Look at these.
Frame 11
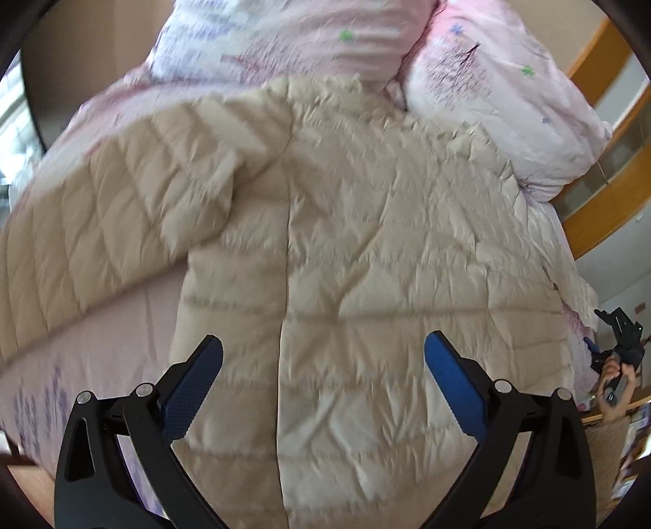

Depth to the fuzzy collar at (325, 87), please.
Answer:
Approx. 26.6 cm.
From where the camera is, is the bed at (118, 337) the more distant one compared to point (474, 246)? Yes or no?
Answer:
No.
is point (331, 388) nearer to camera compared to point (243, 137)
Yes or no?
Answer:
Yes.
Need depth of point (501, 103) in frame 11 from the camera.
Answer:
Approx. 29.1 cm.
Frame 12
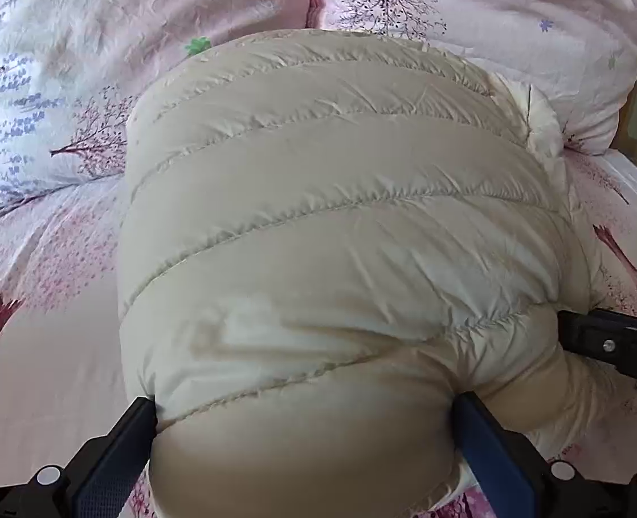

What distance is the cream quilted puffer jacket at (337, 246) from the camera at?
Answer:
Approx. 9.5 cm.
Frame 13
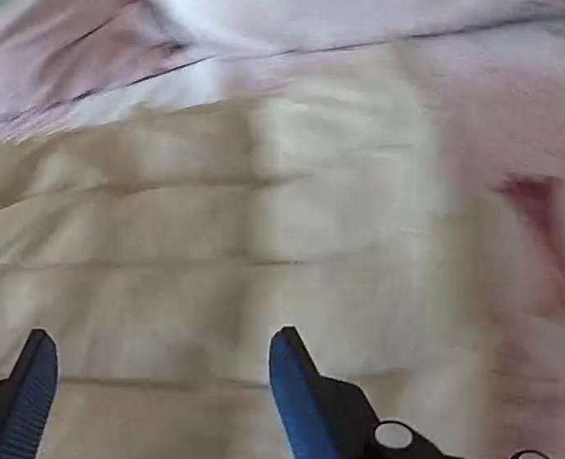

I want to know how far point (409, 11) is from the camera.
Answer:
Approx. 34.4 cm.
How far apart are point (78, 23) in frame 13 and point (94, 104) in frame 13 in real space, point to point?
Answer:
Approx. 7.7 cm.
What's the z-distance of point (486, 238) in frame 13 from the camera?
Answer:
Approx. 23.1 cm.
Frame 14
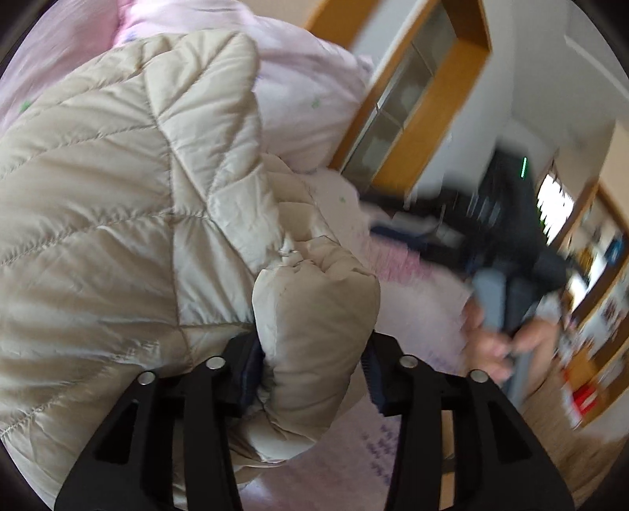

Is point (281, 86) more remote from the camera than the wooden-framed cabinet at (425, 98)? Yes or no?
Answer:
No.
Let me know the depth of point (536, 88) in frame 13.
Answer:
Approx. 31.0 cm.
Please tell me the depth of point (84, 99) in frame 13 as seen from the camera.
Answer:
Approx. 42.5 cm.
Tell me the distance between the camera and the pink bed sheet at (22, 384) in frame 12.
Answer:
Approx. 15.0 cm.
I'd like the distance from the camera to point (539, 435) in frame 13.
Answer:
Approx. 17.1 cm.
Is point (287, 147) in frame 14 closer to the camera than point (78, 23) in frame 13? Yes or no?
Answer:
No.
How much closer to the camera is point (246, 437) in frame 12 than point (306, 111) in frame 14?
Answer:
31.3 cm.
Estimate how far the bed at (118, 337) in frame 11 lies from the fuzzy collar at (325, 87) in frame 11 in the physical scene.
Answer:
Approx. 34.9 cm.
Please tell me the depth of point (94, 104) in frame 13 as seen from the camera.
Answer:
Approx. 41.5 cm.
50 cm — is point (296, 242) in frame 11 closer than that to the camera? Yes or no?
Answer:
Yes.
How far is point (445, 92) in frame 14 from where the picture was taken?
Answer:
Approx. 126.7 cm.
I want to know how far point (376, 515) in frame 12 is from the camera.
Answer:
Approx. 8.0 cm.
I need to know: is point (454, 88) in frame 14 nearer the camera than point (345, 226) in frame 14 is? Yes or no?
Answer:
No.
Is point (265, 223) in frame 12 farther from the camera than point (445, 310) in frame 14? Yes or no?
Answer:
No.
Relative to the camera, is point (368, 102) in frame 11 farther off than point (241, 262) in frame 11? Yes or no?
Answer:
Yes.
